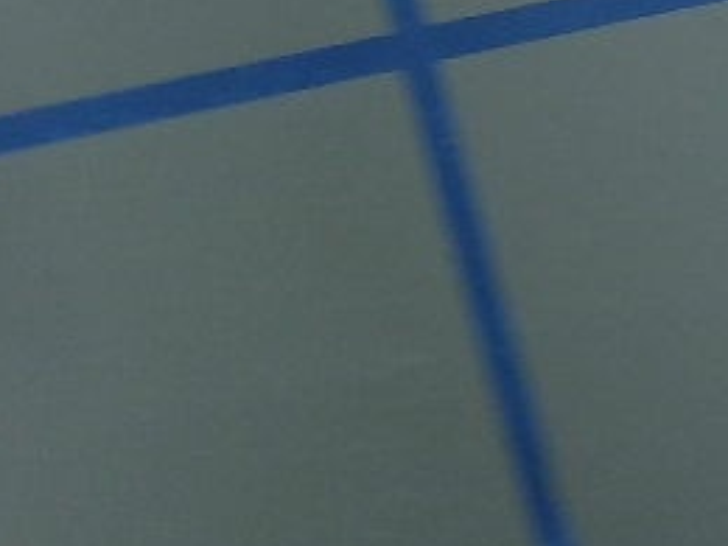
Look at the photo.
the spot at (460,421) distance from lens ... 13.8 inches.
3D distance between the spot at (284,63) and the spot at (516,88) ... 2.5 inches.
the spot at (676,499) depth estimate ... 13.9 inches.
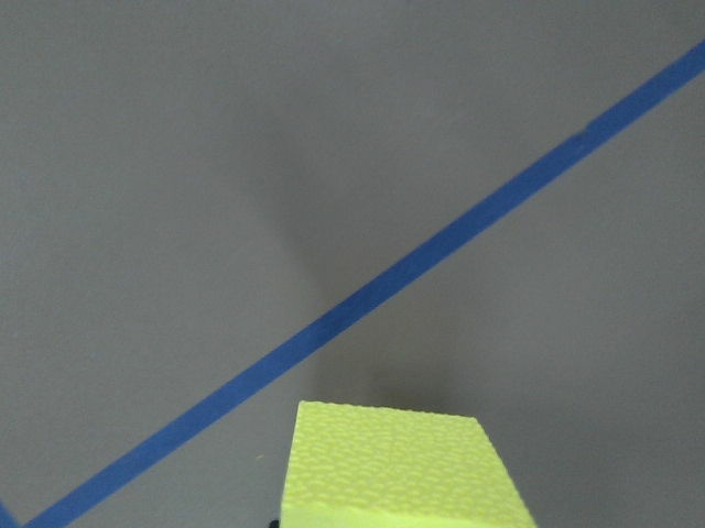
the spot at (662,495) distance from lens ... 8.5 inches.
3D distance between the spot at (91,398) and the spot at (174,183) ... 3.5 inches.
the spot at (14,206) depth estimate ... 7.3 inches.
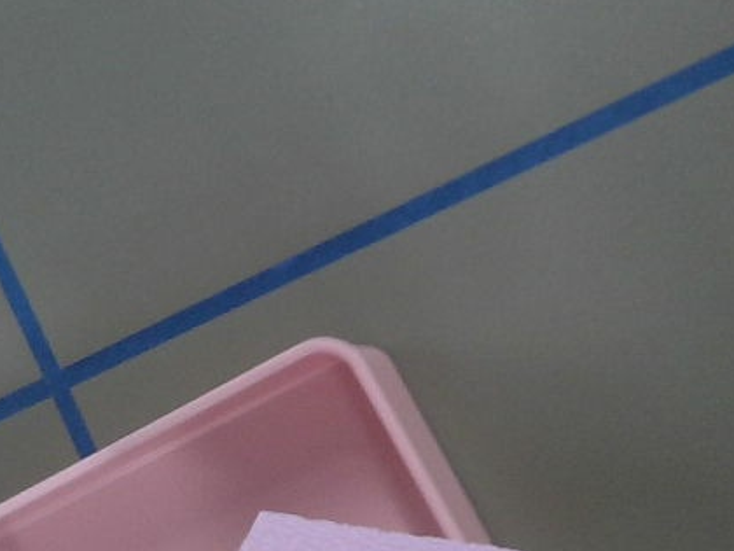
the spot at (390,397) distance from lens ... 12.2 inches.
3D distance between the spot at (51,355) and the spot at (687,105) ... 11.7 inches.
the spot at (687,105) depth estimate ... 13.1 inches.
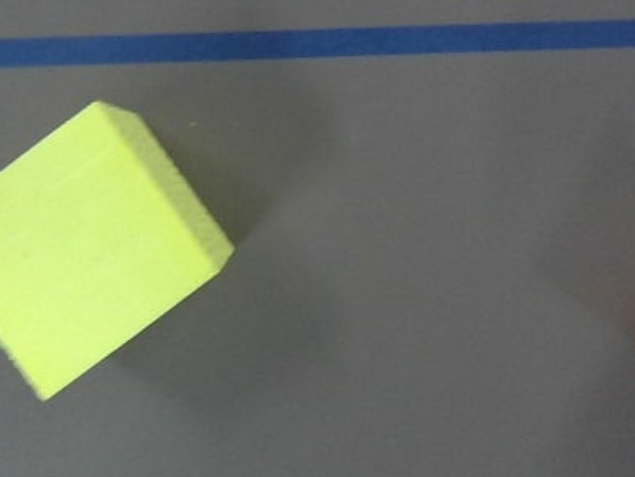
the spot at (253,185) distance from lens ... 10.9 inches.
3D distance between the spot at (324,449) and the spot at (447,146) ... 4.8 inches.
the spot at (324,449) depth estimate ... 11.4 inches.
